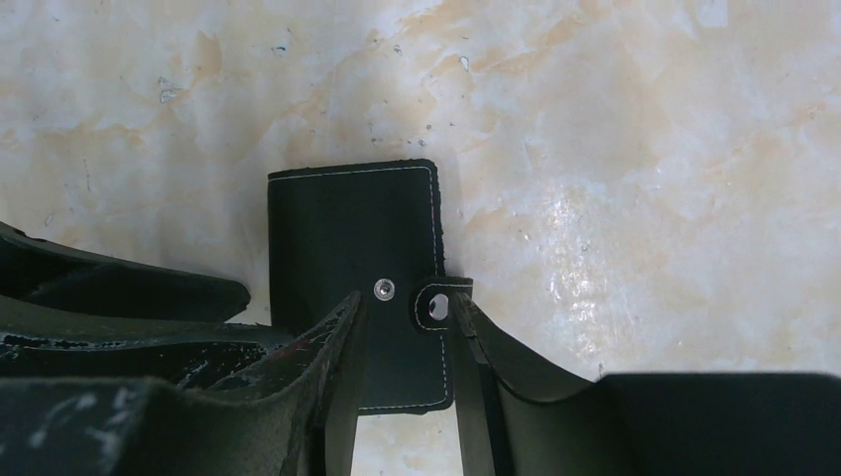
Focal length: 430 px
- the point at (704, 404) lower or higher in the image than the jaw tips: lower
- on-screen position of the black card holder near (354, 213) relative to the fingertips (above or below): above
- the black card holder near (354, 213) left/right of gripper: left
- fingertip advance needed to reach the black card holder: 4 cm
